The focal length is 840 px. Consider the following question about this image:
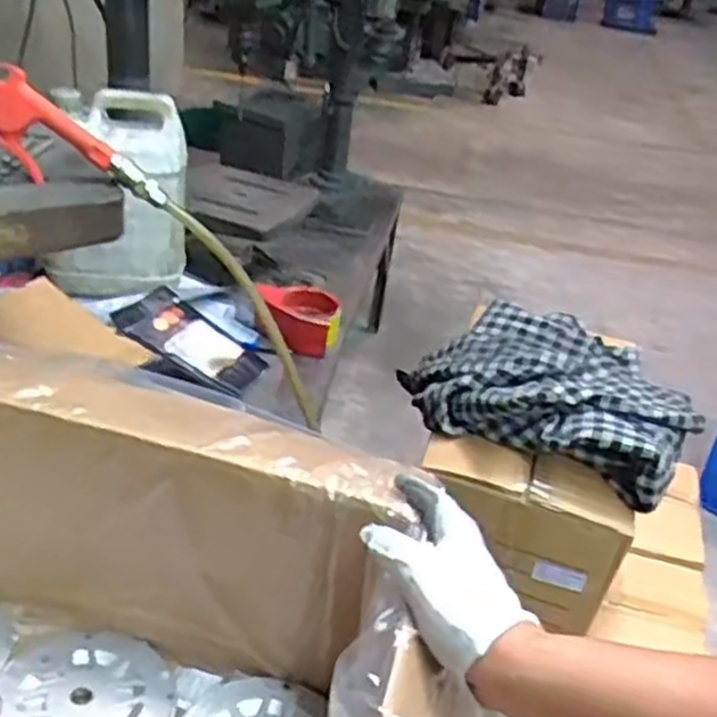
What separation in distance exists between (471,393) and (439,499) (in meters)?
0.45

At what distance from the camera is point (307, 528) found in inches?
22.92

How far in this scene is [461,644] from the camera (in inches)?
18.38

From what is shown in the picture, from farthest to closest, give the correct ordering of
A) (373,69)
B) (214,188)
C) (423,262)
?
(423,262)
(373,69)
(214,188)

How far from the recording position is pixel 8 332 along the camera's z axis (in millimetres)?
926

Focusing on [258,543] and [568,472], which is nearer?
[258,543]

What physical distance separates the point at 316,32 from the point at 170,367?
125.3 centimetres

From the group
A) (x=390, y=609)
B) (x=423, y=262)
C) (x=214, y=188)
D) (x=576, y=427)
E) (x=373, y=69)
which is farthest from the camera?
(x=423, y=262)

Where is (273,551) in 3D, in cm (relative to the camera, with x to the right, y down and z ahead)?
(-6.1, 13.9, 60.0)

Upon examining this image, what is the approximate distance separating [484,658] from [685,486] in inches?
38.22

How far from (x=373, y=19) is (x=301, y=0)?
16.8cm

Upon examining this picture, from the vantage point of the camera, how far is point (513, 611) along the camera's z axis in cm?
49.1

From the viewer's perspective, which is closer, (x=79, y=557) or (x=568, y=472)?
(x=79, y=557)

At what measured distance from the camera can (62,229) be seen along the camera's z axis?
67.9 cm

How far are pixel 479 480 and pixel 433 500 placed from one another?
1.376ft

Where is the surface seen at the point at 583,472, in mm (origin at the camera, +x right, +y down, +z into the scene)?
(266, 135, 995)

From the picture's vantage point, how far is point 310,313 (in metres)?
1.12

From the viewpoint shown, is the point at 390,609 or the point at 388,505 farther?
the point at 388,505

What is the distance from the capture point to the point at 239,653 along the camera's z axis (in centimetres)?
66.2

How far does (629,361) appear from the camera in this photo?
113.9 centimetres

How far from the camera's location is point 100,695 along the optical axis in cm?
63.1

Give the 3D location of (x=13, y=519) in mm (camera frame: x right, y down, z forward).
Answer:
(-273, 128, 657)

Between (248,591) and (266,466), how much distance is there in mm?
110
